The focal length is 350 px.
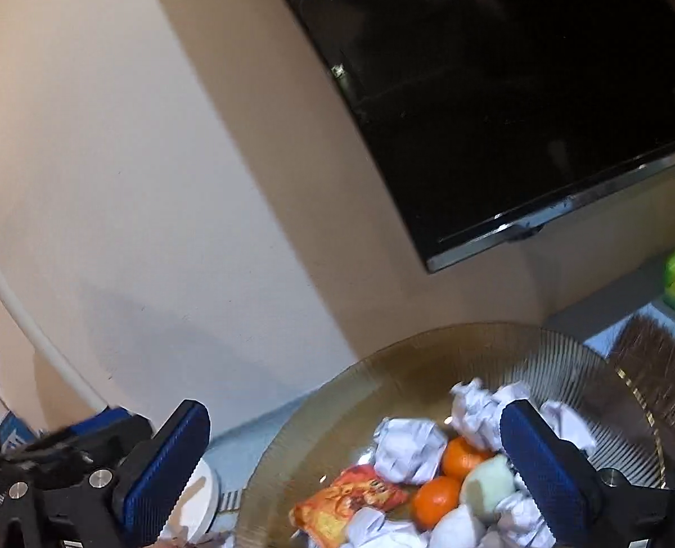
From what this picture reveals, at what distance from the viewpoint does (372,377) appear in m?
0.285

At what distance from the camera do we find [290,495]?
0.239 m

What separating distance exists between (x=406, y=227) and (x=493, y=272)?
0.531 feet

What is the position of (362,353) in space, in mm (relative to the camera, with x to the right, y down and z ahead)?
(24, 78, 337)

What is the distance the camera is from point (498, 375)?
0.242m

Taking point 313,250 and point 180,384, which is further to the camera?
point 180,384

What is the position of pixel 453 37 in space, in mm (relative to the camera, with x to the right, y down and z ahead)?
(55, -118, 136)

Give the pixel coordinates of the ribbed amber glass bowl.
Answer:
(462, 354)

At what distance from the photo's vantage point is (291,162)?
10.42 inches

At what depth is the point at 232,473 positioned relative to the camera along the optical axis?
343mm

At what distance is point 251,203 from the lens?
27.9 centimetres

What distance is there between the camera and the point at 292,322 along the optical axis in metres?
0.325

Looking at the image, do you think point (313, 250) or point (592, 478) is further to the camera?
point (313, 250)

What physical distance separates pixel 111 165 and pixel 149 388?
0.854ft

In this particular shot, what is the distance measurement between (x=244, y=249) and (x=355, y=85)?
183mm

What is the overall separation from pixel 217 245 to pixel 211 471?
261 millimetres

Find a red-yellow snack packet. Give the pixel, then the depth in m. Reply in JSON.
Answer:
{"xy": [343, 503], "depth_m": 0.206}

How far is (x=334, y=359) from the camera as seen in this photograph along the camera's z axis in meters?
0.341
